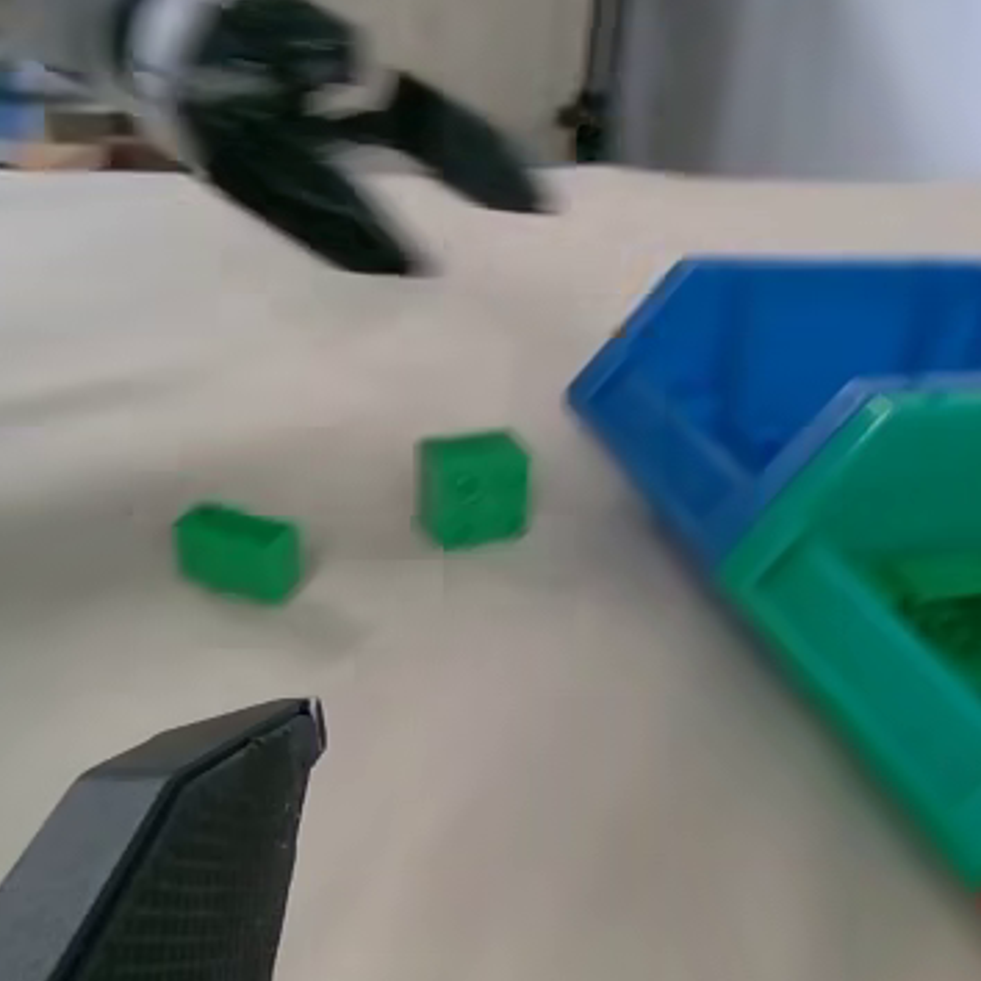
What gripper opening do I need for the green block located at 472,475? about 0.034 metres
